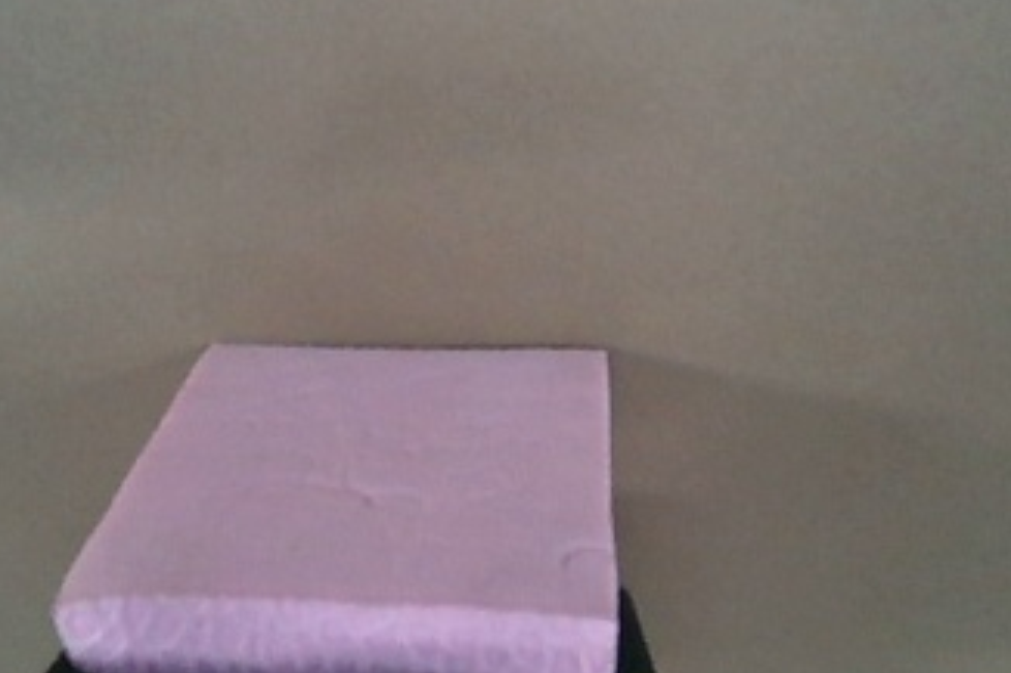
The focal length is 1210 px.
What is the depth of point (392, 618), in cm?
11.9
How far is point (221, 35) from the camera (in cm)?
16.1
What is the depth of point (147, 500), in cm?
13.7
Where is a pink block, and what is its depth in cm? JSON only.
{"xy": [342, 593], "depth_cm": 12.0}
